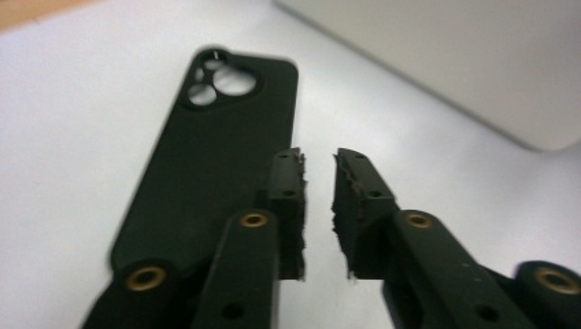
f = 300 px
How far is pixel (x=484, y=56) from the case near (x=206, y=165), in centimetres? 17.9 cm.
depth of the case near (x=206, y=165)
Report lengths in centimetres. 16.3 cm.
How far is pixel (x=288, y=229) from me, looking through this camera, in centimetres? 8.0 cm.
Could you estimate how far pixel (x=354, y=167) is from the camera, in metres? 0.093 m.
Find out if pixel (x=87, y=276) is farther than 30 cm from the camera Nope.
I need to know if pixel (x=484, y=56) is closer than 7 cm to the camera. Nope.
